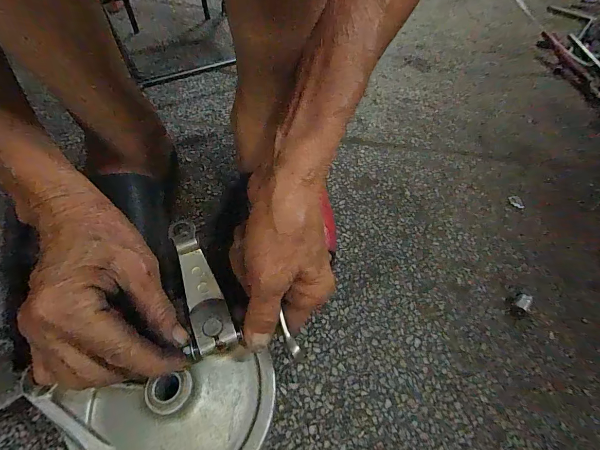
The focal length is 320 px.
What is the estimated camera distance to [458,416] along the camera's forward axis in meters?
0.26

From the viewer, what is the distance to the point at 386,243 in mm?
341

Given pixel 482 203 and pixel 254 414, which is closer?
pixel 254 414

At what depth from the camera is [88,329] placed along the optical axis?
16.6 centimetres

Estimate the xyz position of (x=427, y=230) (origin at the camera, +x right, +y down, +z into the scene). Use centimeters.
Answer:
(14.4, 0.6, 35.6)

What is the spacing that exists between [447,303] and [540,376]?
3.60 inches

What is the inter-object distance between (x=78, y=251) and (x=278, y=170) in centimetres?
12.3

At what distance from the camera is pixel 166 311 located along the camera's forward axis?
0.674 feet

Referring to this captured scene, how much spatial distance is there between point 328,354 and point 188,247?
15.0 cm

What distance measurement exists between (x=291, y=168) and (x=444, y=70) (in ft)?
1.68

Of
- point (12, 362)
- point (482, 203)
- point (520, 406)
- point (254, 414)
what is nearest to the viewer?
point (254, 414)

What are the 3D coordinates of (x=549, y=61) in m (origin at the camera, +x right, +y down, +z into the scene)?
(0.466, -0.304, 0.588)

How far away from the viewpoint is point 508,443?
0.25 meters

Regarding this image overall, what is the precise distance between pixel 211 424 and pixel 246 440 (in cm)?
2.5

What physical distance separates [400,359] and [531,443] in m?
0.11

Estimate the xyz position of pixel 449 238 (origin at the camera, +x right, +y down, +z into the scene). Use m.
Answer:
(0.165, 0.015, 0.348)

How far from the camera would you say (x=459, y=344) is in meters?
0.29

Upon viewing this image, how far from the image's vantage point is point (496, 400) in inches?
10.37

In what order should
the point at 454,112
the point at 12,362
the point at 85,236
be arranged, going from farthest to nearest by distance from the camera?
1. the point at 454,112
2. the point at 12,362
3. the point at 85,236

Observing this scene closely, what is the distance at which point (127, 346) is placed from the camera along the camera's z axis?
0.569 ft

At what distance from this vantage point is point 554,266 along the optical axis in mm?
335

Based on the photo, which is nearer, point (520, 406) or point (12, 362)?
point (12, 362)
